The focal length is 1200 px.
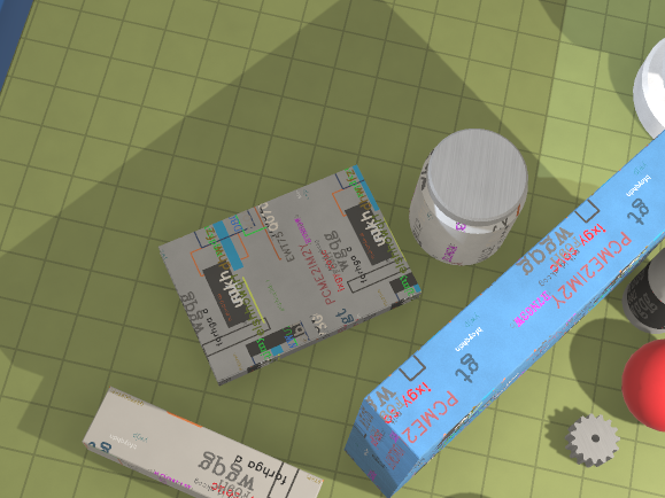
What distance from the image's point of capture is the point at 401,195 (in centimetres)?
103.5

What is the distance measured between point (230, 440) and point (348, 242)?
0.636 feet

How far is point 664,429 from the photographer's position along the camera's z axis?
942 mm

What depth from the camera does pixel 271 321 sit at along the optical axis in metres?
0.98

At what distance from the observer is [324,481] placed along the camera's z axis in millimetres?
952

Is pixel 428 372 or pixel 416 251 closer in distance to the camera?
pixel 428 372

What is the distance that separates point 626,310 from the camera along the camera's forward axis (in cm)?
100.6

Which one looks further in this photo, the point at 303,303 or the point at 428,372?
the point at 303,303

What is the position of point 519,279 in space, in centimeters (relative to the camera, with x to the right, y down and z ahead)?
(12.6, 2.1, 81.0)

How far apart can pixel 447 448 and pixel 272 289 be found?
7.48 inches

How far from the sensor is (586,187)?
41.25 inches

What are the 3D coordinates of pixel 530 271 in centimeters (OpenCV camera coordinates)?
(13.4, 1.5, 81.2)

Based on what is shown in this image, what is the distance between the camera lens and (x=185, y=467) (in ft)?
2.99

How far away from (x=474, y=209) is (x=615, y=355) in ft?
0.62

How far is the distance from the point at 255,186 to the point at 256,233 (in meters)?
0.05

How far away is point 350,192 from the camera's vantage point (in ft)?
3.34
